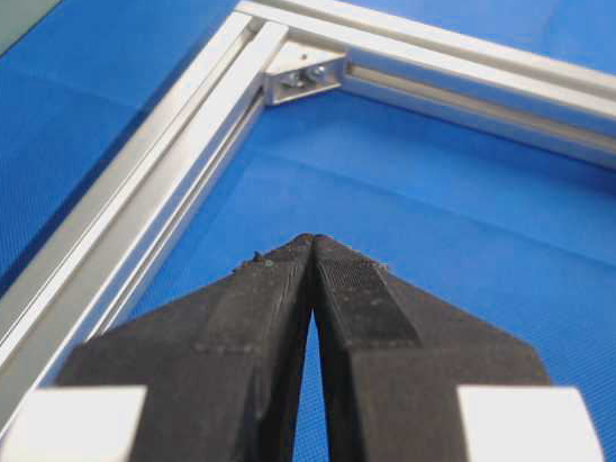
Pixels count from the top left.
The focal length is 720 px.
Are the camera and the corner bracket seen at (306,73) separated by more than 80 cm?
No
